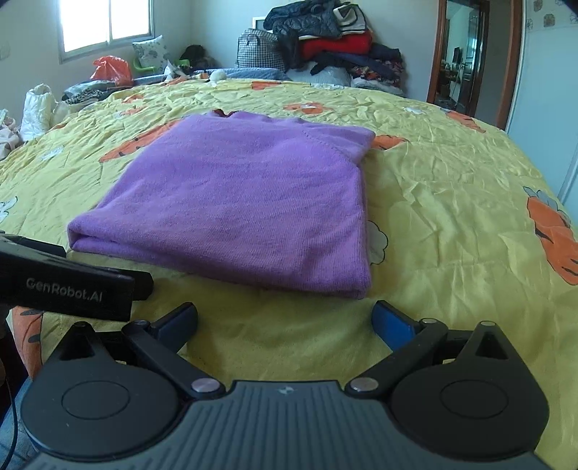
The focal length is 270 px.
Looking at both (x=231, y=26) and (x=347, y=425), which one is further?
(x=231, y=26)

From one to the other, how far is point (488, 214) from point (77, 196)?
45.9cm

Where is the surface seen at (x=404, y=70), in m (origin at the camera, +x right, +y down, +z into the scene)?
(1.020, -1.483, 1.833)

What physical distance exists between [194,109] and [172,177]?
1.130 ft

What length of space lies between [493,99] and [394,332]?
4219 millimetres

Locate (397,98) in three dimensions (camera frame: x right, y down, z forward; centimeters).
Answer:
(31.5, -40.8, 64.1)

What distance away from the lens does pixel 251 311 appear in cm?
14.5

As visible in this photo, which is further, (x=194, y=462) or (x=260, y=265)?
(x=260, y=265)

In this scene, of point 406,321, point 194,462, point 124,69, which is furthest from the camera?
point 124,69

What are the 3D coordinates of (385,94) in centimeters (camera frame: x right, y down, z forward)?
(28.7, -42.4, 65.7)

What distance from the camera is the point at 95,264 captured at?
171 millimetres

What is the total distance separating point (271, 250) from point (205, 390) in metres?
0.109

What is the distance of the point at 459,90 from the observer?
10.357 ft

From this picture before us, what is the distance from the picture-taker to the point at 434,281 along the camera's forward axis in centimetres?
15.8

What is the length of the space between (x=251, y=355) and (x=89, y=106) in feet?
3.007

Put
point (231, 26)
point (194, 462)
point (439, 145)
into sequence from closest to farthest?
1. point (194, 462)
2. point (439, 145)
3. point (231, 26)

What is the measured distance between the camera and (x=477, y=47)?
233.1cm

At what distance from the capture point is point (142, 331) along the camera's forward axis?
0.078 meters

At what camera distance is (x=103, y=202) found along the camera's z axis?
0.681 ft

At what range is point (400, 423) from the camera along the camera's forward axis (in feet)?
0.137

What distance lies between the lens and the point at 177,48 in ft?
7.498

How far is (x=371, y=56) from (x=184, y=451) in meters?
2.283

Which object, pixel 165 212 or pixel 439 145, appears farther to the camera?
pixel 439 145
